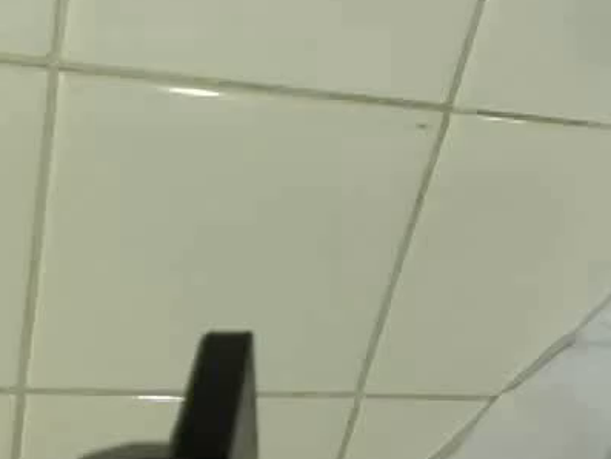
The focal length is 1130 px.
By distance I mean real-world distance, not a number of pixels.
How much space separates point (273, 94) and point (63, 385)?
4.61 inches

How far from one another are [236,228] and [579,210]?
111 mm

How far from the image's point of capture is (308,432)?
1.276 feet

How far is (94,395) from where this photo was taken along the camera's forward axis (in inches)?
14.26

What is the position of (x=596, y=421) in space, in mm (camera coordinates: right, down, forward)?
(105, 69, 402)

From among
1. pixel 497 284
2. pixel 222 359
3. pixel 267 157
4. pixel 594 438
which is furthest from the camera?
pixel 594 438

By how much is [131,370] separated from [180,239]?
51 millimetres

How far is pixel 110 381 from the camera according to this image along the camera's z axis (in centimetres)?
36.0

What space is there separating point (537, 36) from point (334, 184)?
0.073 metres

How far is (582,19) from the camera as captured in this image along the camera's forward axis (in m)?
0.321

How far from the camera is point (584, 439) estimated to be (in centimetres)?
40.6

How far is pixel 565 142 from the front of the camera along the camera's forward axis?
344 mm

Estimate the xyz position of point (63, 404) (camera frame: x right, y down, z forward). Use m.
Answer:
(-0.076, 0.055, 0.361)

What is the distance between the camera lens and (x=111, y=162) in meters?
0.316

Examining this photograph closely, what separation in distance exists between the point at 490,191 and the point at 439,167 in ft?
0.067

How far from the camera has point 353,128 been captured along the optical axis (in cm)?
32.6

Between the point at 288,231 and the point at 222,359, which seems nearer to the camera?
the point at 222,359

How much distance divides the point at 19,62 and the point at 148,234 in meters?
0.065

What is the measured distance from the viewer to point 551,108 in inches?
13.25

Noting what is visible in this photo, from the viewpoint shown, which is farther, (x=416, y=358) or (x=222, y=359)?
(x=416, y=358)

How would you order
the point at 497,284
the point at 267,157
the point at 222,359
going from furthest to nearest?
the point at 497,284
the point at 267,157
the point at 222,359

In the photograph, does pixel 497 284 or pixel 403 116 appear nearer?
pixel 403 116

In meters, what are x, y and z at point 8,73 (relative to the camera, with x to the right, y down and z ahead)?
(-0.077, -0.040, 0.296)
